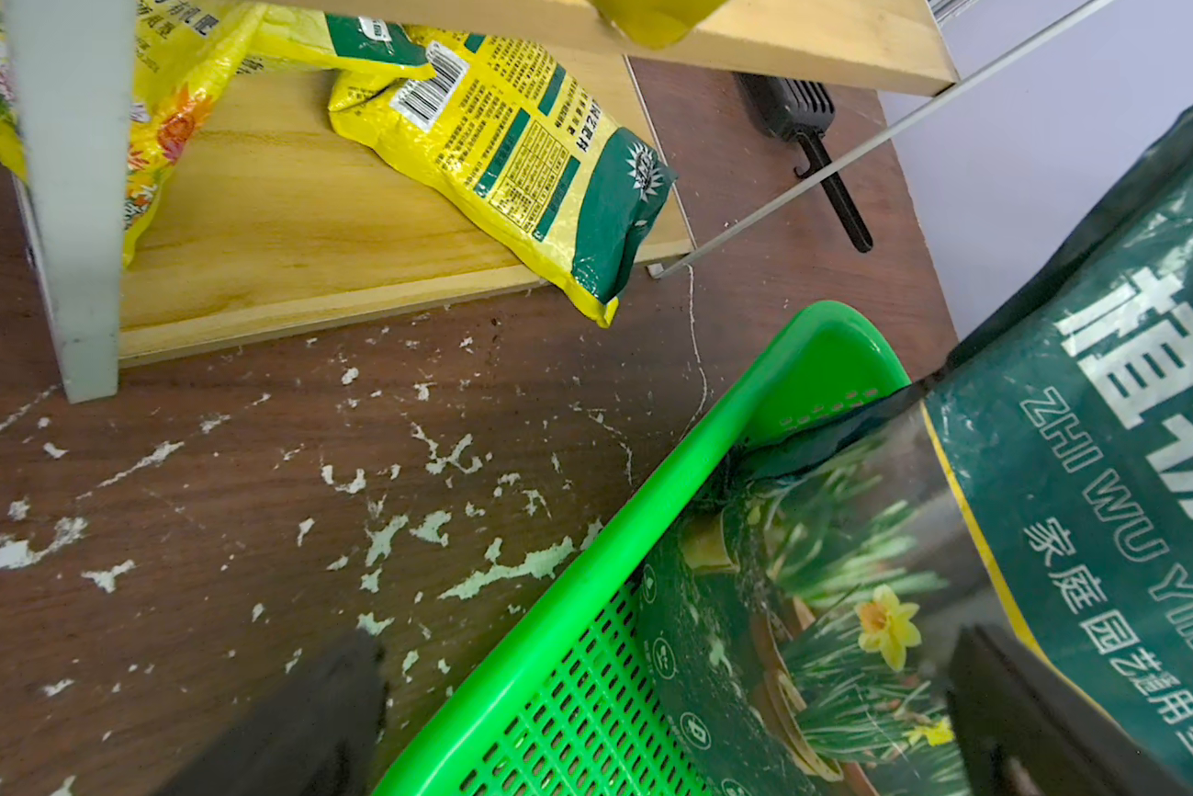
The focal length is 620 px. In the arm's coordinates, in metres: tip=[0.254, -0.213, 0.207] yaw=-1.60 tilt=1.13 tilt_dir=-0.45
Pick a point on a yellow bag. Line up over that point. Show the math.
Yellow bag: pixel (500, 134)
Going straight down, the gripper lands at: (305, 669)
Error right in the image ~ 0.013 m
Error up in the image ~ 0.199 m
Image right, in the arm's axes = (cos(yaw), sin(yaw)) = (cos(-1.60), sin(-1.60)) = (-0.029, -1.000)
Image up, in the arm's axes = (-sin(yaw), cos(yaw)) = (1.000, -0.029)
Move = error right * image right + error up * image up = 0.013 * (-0.029, -1.000) + 0.199 * (1.000, -0.029) = (0.199, -0.019) m
Goal = tip + move = (0.254, -0.213) + (0.199, -0.019) = (0.453, -0.232) m
Length of the move = sqrt(0.199**2 + (-0.019)**2) = 0.200 m
Lined up already (within 0.02 m)? 0.200 >= 0.02, so no
